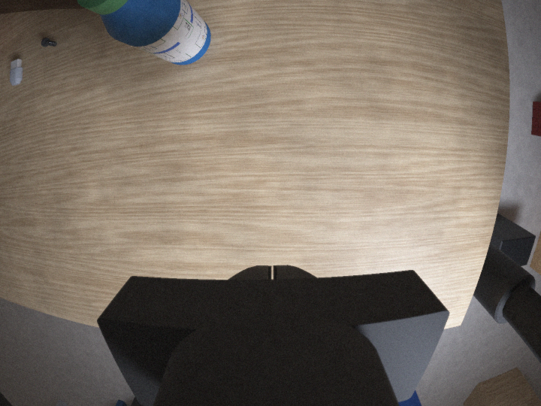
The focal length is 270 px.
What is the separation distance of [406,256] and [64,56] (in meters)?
0.45

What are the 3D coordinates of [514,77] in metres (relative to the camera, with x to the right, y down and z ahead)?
(1.039, -0.533, 0.753)

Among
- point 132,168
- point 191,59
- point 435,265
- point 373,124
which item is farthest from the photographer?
point 435,265

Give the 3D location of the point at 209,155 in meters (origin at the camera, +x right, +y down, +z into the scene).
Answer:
(-0.057, -0.044, 0.248)

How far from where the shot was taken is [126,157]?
25.1 centimetres

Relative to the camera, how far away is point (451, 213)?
258 mm

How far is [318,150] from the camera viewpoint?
9.59 inches

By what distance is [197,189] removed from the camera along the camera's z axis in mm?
259

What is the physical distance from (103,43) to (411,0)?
31.2 cm

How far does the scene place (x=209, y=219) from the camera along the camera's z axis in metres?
0.27

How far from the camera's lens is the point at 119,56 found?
0.716 feet

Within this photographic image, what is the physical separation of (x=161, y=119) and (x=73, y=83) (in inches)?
4.88

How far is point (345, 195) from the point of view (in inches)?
10.07

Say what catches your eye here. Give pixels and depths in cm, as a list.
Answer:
- plug (16, 72): 20.6 cm
- bottle (155, 27): 12.7 cm
- bolt (48, 42): 20.1 cm

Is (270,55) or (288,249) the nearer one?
(270,55)

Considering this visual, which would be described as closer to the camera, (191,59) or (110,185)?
(191,59)

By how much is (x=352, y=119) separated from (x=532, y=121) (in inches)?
50.23

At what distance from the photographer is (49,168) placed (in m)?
0.26
